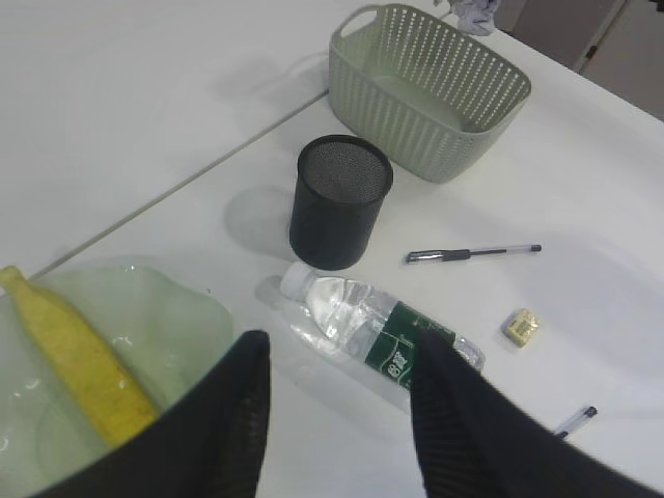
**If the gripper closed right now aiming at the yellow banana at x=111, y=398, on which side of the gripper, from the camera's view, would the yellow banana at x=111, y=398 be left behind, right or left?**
left

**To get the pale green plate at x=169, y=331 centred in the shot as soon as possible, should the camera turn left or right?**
left

